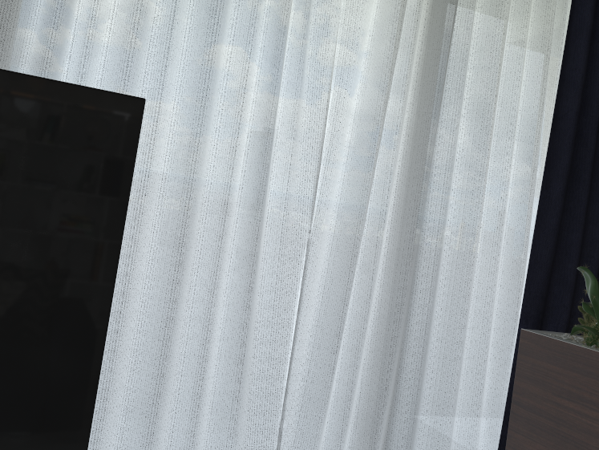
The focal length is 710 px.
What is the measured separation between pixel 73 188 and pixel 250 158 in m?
1.49

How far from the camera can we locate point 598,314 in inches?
68.7

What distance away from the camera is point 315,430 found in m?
2.48

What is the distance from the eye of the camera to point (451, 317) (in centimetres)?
269

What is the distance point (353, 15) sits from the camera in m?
2.48

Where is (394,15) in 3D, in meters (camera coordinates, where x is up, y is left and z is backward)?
(0.75, -0.34, -2.48)

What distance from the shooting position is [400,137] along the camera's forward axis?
8.43 feet

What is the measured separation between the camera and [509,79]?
2755mm

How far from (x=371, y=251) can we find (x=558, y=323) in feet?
2.83

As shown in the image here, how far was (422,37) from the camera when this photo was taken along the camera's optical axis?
2.63 metres

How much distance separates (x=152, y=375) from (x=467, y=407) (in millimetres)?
1232

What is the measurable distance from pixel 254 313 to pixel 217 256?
0.24 m

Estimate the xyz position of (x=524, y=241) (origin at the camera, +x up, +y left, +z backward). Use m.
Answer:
(-0.07, -0.88, -2.75)

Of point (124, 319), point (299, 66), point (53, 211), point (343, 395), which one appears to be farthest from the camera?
point (343, 395)

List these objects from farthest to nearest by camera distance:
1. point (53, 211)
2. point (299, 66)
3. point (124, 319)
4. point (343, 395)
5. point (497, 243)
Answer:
point (497, 243)
point (343, 395)
point (299, 66)
point (124, 319)
point (53, 211)

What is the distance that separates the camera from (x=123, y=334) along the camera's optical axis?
88.7 inches

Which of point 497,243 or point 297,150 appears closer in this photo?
point 297,150

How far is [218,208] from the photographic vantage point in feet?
7.69

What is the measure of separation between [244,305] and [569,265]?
1.34 meters

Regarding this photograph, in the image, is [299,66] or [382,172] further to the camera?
[382,172]

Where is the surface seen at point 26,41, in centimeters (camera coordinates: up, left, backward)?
(56, 82, -215)

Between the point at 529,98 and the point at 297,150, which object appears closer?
the point at 297,150

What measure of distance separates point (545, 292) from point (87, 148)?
226cm
